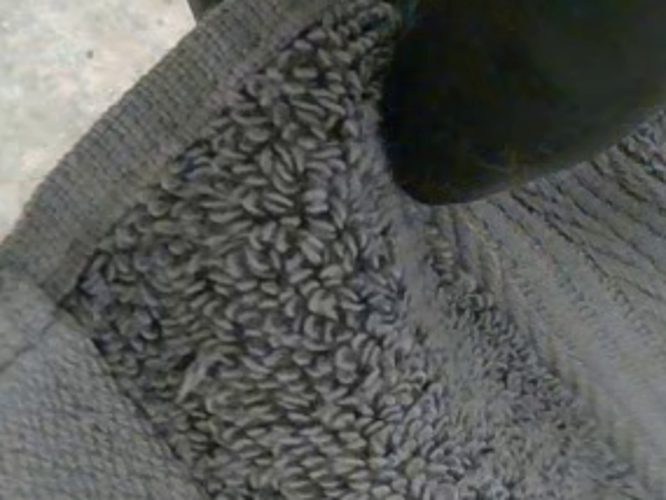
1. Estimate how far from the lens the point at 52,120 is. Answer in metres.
about 0.624 metres
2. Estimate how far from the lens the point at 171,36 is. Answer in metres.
about 0.654 metres
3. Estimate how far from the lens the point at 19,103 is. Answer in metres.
about 0.616 metres
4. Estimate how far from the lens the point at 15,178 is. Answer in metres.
about 0.616 metres
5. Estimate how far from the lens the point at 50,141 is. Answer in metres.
about 0.625 metres
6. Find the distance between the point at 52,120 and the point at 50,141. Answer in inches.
about 0.6 inches
